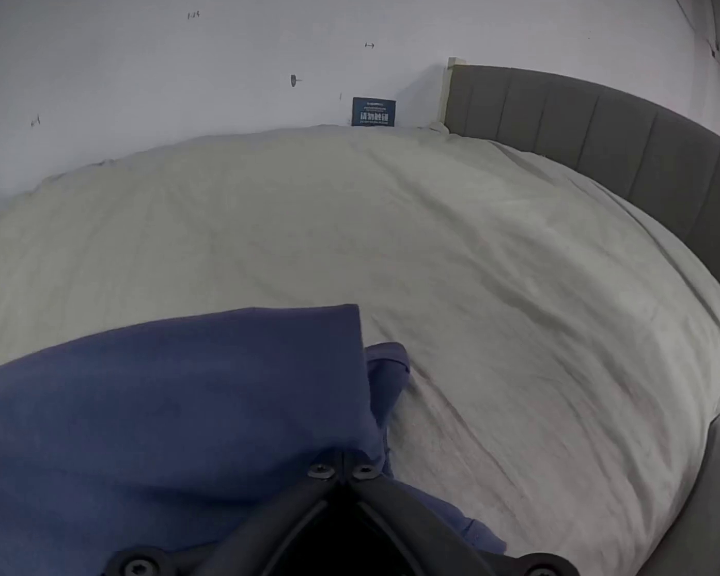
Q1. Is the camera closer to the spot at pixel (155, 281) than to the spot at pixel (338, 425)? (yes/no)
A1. No.

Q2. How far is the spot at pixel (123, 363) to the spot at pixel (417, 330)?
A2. 15.8 cm.

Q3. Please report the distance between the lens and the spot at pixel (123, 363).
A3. 9.9 cm.

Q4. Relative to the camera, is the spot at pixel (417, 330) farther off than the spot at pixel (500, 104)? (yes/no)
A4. No.

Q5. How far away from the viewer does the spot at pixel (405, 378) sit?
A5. 13.6 cm.

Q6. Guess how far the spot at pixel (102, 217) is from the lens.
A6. 27.2 cm.

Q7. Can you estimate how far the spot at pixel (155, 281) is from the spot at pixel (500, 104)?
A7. 99.1 cm.

